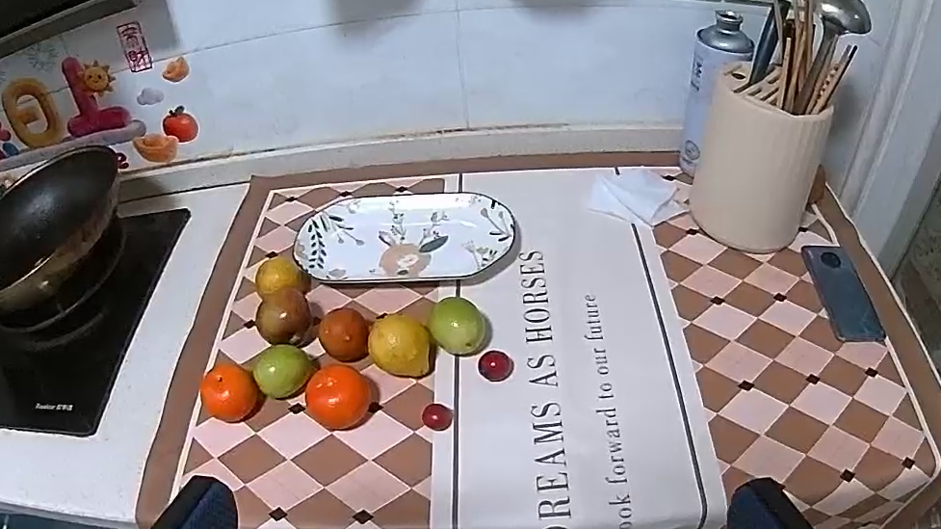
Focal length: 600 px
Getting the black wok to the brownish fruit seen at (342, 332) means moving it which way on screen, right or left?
Right

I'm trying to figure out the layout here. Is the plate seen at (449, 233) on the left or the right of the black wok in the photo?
Right

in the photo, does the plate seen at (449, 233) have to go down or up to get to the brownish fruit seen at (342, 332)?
Down

